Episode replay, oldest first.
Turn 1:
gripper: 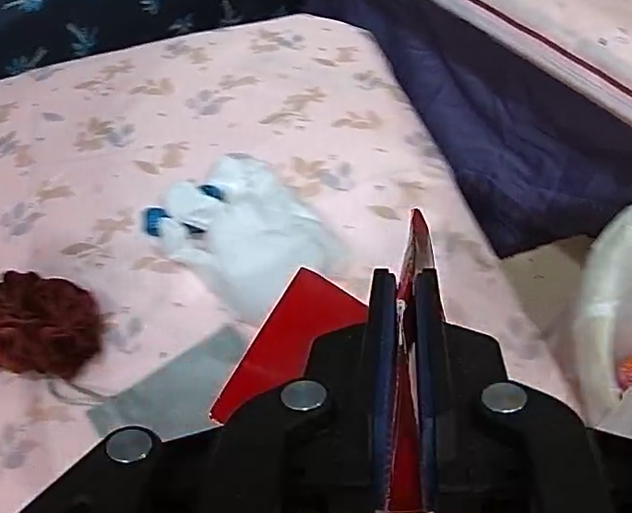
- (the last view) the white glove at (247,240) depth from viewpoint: 31 cm
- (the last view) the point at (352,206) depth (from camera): 35 cm
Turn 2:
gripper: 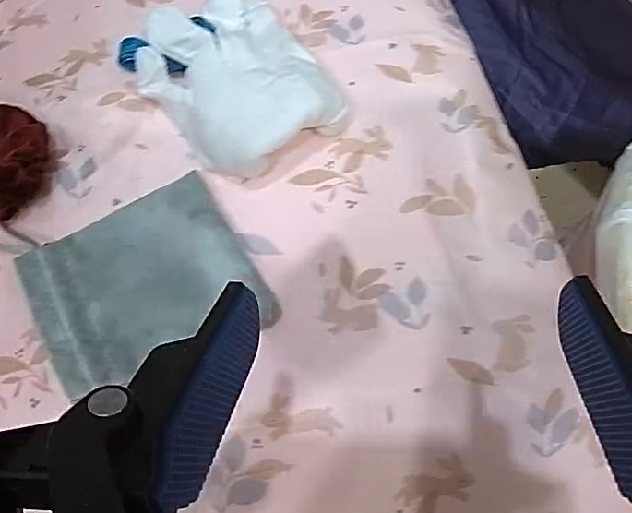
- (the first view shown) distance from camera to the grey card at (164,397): 28 cm
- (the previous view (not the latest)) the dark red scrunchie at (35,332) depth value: 28 cm
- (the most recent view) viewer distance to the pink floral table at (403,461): 21 cm
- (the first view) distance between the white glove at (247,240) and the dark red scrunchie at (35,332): 13 cm
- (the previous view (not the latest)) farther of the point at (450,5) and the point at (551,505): The point at (450,5)
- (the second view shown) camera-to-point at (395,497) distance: 20 cm
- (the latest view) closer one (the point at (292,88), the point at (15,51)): The point at (292,88)
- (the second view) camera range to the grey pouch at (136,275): 23 cm
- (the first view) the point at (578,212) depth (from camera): 70 cm
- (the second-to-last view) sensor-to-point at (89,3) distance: 60 cm
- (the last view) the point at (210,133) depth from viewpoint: 25 cm
